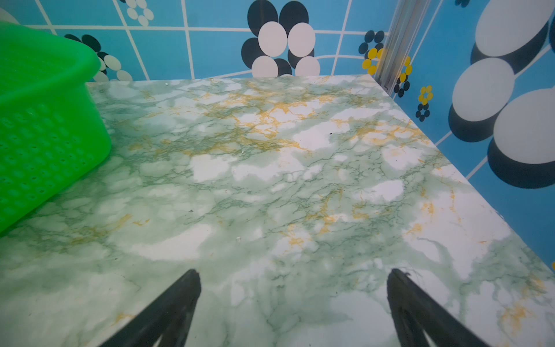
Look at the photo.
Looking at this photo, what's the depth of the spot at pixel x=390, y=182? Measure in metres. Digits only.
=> 0.226
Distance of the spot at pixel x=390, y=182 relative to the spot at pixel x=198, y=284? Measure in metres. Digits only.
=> 0.210
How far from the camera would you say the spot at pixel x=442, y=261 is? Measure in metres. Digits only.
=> 0.170
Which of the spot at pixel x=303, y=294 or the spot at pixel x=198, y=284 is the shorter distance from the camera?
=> spot at pixel x=198, y=284
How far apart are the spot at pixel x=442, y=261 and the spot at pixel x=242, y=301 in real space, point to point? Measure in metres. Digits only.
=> 0.171
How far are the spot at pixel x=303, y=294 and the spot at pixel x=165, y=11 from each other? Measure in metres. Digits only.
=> 0.431
